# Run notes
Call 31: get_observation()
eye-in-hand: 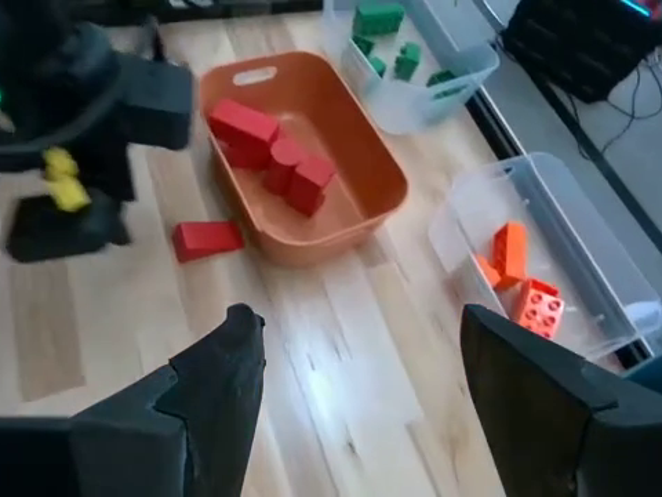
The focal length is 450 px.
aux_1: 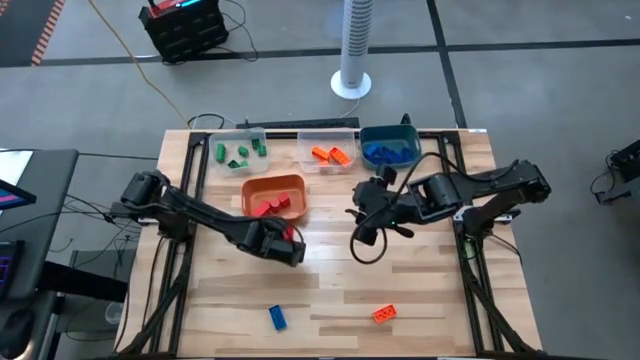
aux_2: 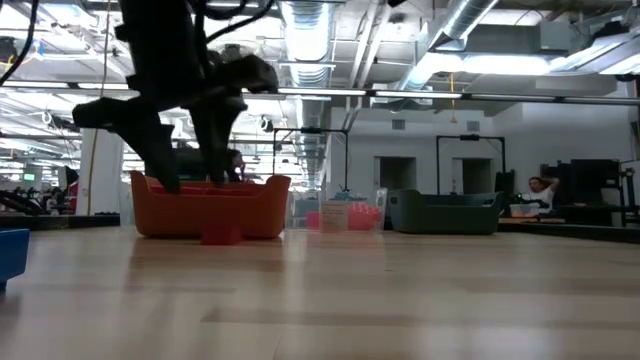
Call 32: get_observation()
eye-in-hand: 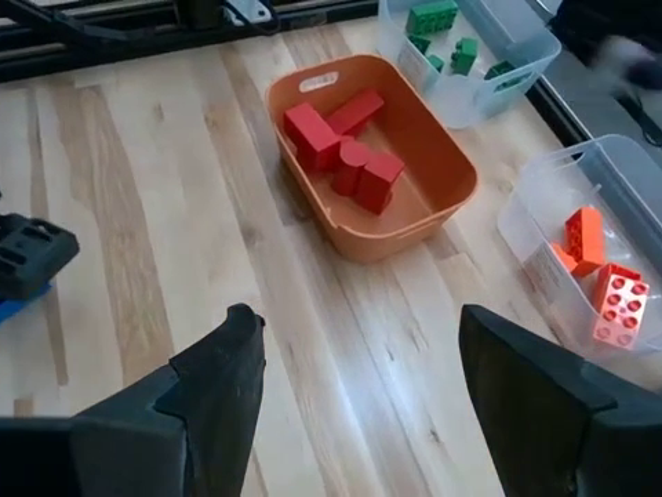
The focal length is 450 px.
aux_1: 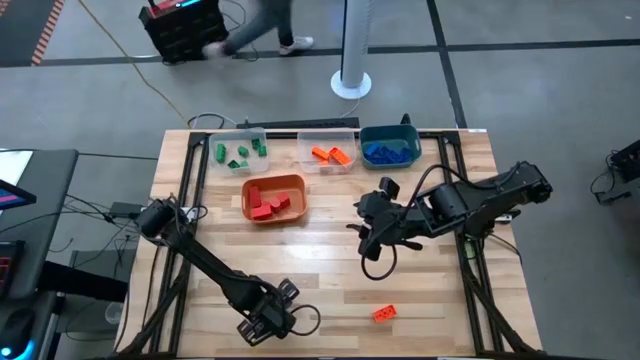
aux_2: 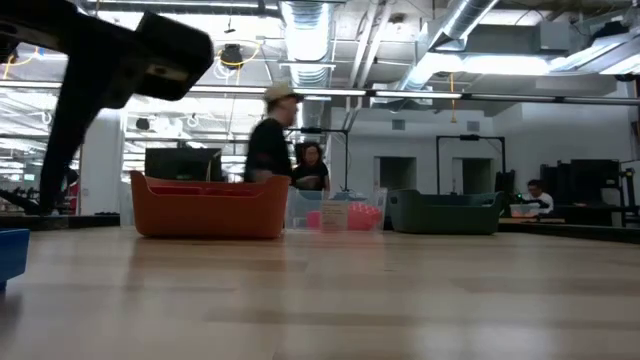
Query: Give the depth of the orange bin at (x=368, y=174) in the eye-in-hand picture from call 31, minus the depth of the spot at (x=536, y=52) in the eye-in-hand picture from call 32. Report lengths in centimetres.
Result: -9.9
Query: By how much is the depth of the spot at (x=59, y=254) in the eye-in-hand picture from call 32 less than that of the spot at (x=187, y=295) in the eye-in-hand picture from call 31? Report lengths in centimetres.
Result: 8.8
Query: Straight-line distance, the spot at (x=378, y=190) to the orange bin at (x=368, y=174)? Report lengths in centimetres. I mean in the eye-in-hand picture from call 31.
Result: 2.0
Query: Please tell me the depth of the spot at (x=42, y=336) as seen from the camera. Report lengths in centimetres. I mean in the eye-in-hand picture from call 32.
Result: 38.4
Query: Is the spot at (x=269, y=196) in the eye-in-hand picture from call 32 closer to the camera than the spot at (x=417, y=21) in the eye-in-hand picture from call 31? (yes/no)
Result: yes
